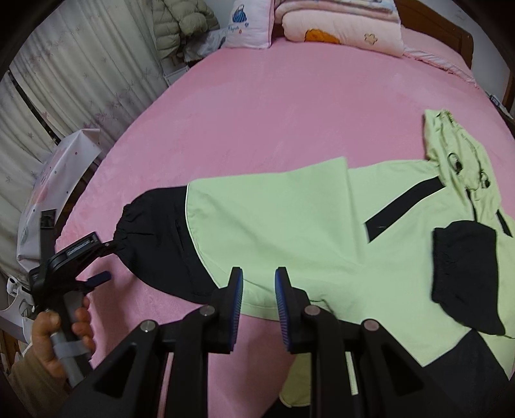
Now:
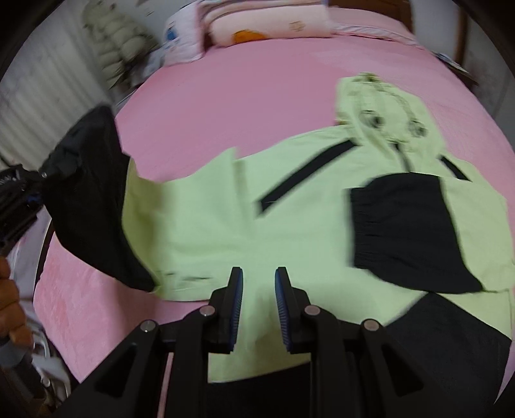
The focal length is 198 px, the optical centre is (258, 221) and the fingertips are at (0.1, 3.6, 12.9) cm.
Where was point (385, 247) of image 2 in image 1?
[453, 287]
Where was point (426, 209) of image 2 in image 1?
[483, 257]
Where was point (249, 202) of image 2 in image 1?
[360, 222]
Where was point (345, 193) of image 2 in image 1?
[431, 231]
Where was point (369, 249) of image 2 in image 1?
[444, 286]
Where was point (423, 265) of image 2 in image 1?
[474, 306]
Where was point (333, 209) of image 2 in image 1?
[423, 245]
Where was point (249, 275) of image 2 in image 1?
[358, 299]
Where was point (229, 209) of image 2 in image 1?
[342, 226]
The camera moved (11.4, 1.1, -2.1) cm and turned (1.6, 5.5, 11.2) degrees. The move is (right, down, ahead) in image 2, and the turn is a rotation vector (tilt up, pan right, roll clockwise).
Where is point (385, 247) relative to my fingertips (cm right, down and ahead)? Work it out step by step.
Same point in image 1: (453, 287)
Lens distortion: too large to triangulate
Depth: about 19.9 cm
Right of the camera: about 15.2 cm
Down from the camera: about 3.1 cm
From the fingertips = (right, down, depth) - fingertips = (15.2, 3.1, 19.9) - (0.1, 3.6, 12.9) = (15.1, -0.5, 7.0) cm
Would the fingertips close on that exact spot? no
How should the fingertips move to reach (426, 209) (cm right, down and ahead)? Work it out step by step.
Same point in image 1: (483, 257)
Lens distortion: too large to triangulate
Depth: about 19.5 cm
Right of the camera: about 22.9 cm
Down from the camera: about -1.7 cm
From the fingertips = (right, down, depth) - fingertips = (22.9, -1.7, 19.5) - (0.1, 3.6, 12.9) = (22.8, -5.3, 6.6) cm
Would the fingertips close on that exact spot? no
